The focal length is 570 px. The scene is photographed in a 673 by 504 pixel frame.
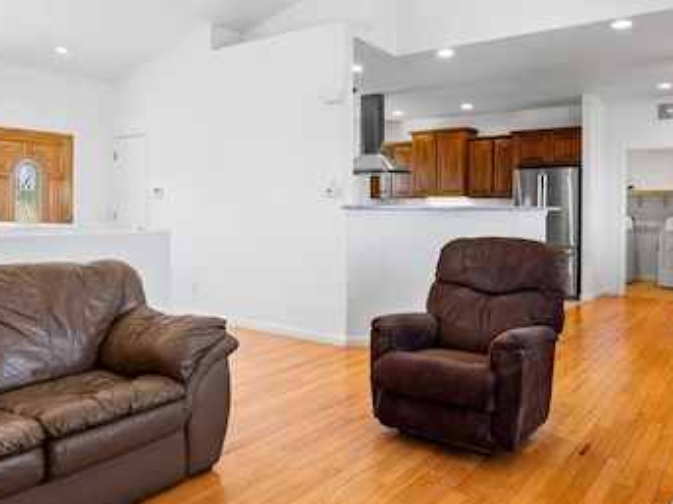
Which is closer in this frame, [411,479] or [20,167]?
[411,479]

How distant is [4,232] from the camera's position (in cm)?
309

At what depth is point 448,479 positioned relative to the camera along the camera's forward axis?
254 centimetres

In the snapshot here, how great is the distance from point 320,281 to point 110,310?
2.30 metres

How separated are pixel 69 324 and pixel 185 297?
3531 mm

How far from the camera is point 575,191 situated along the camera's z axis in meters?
6.84

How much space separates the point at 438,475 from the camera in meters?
2.58

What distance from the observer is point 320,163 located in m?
4.94

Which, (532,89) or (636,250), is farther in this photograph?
(636,250)

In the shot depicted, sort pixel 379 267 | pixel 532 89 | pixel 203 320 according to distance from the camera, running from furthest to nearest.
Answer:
pixel 532 89
pixel 379 267
pixel 203 320

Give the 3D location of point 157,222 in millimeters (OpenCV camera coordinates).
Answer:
(-1927, -345, 6655)

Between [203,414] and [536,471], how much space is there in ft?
4.91

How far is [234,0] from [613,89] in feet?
14.2

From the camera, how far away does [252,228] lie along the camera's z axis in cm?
557

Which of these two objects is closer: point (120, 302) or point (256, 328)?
point (120, 302)

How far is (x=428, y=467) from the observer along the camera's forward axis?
8.73ft

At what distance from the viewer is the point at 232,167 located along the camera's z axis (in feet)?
18.8

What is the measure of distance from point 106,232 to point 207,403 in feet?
4.71

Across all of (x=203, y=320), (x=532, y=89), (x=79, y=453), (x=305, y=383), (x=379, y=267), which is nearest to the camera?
(x=79, y=453)

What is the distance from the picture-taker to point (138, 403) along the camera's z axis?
235 cm

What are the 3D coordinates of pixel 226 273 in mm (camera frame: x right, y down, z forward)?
(-1041, 196, 5848)

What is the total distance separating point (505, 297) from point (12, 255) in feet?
8.22

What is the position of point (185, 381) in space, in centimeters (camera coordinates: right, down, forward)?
(-61, 53, 254)
